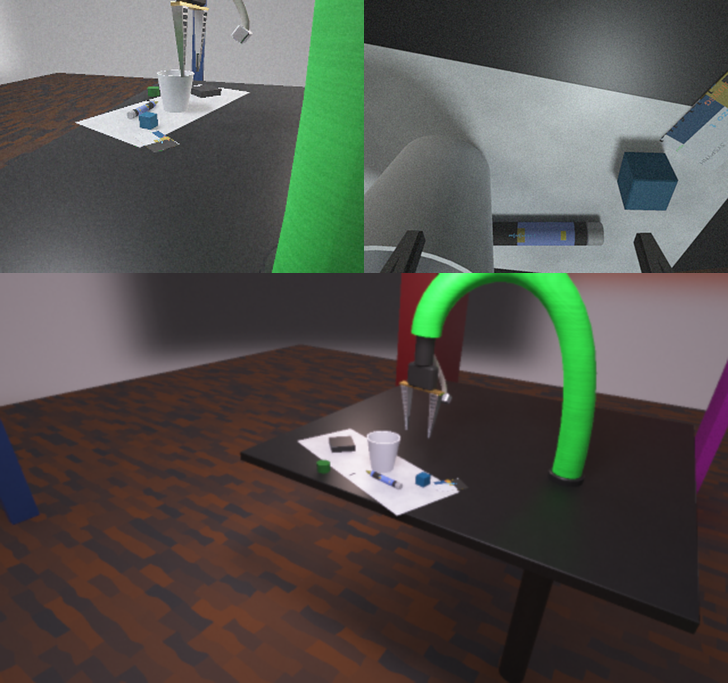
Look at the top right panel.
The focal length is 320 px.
(1) distance camera the marker seen at x=548, y=234
Give it in inches. Tell me briefly.
Solution: Depth: 10.0 inches.
(2) does the spot at x=389, y=40 sit closer to the lens than the spot at x=550, y=159 does
Reply YES or NO.
Solution: YES
(3) How far is the spot at x=389, y=40 located from the marker seen at x=548, y=234? Give it in inches. Tell me briefly.
Solution: Best guess: 6.8 inches.
(4) closer to camera: the block seen at x=646, y=181 or the cup seen at x=435, y=205? Tell me briefly.
Solution: Going with the cup.
